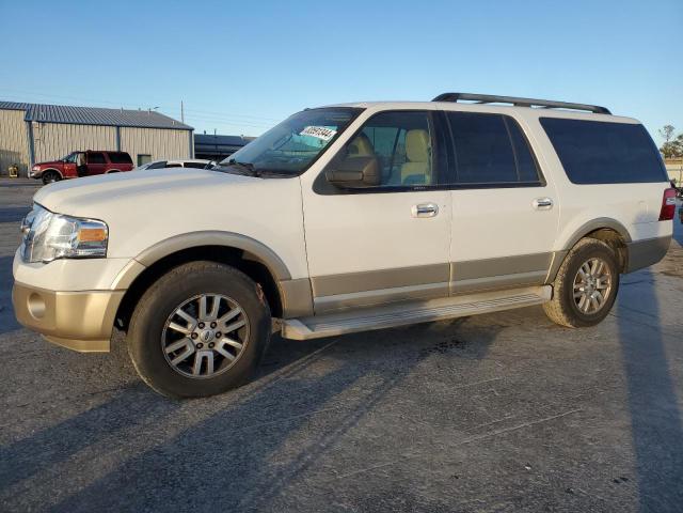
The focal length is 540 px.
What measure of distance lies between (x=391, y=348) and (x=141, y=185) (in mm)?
2226

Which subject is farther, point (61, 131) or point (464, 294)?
point (61, 131)

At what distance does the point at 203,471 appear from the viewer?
254 centimetres

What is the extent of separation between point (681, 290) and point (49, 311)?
715 centimetres

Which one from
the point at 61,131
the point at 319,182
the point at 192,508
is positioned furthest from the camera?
the point at 61,131

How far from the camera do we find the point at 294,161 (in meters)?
3.79

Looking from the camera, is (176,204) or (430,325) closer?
(176,204)

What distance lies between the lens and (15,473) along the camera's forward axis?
2488 mm

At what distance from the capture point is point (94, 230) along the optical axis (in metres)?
3.01

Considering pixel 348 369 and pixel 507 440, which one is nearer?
pixel 507 440

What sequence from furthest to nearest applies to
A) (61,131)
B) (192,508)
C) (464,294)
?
(61,131) → (464,294) → (192,508)

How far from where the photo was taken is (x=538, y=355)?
429 centimetres

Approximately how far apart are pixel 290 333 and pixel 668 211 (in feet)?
13.6

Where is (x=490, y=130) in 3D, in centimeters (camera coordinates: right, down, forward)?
(123, -103, 446)

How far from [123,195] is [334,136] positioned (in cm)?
147

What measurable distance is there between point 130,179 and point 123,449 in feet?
5.65

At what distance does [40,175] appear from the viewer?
91.5 ft

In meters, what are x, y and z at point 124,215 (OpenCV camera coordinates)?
(-1.23, -0.23, 3.08)

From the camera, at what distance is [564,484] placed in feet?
8.18

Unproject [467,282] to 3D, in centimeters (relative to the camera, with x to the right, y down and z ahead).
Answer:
(100, 21, 427)

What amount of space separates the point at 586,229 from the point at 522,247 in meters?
0.77

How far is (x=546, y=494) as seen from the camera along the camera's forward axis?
242cm

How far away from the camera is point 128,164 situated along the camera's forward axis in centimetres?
2628
